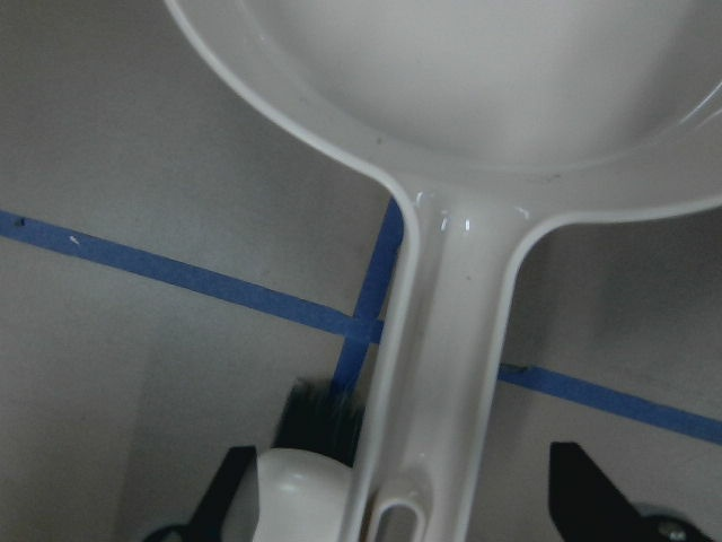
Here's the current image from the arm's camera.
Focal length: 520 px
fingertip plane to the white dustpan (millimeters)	43
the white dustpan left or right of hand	right
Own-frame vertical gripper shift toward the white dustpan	up
